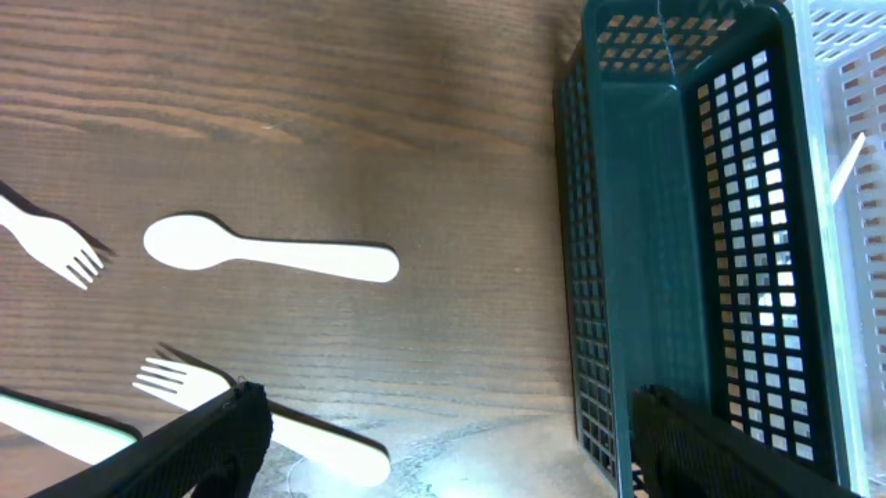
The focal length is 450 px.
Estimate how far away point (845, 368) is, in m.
0.240
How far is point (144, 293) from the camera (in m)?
0.279
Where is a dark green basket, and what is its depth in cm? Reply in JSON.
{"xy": [694, 249], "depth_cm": 32.7}
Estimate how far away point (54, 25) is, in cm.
28.7
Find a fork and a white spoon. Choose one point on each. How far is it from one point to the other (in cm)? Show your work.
Fork: at (57, 246), depth ≈ 27.3 cm
White spoon: at (188, 242), depth ≈ 28.5 cm
Gap in the image plane ≈ 7.5 cm
Depth gap = 28.5 − 27.3 = 1.2 cm
Total distance = √(gap in the image plane² + depth gap²) = √(7.5² + 1.2²) = 7.6 cm
